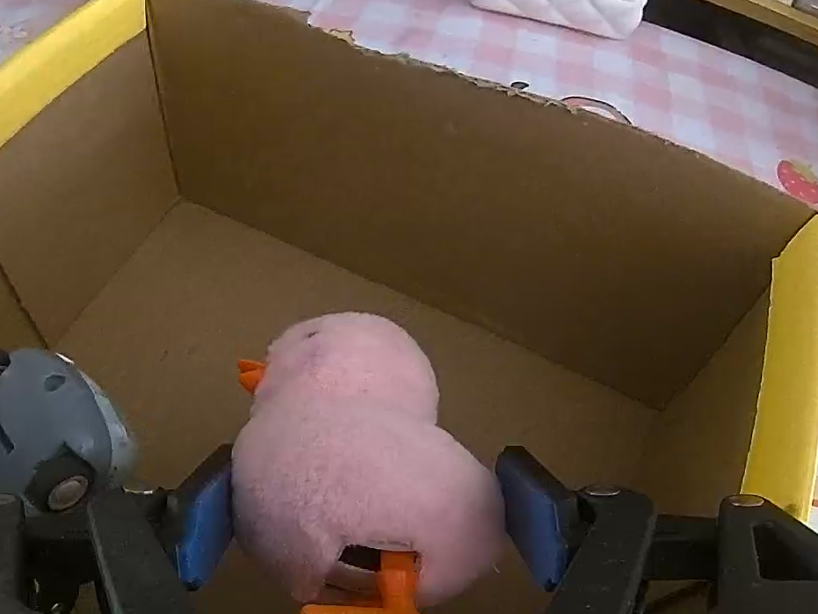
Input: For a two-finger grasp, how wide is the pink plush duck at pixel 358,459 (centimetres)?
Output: 4.4 centimetres
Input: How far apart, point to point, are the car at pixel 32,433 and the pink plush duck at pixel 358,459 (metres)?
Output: 0.073 metres
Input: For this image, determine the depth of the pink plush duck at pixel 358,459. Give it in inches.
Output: 4.5 inches
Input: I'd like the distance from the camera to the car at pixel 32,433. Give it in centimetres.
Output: 13.0 centimetres
